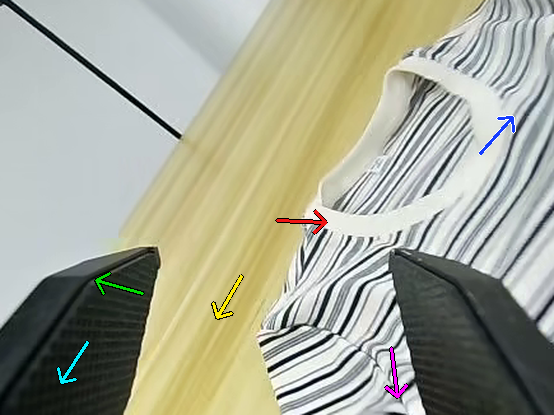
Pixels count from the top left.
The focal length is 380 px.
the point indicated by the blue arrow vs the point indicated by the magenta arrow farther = the point indicated by the blue arrow
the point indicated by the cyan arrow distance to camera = 0.060 m
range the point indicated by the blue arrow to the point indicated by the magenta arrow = 0.170 m
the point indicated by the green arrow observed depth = 0.073 m
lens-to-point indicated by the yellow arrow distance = 0.350 m
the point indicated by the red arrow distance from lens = 0.309 m
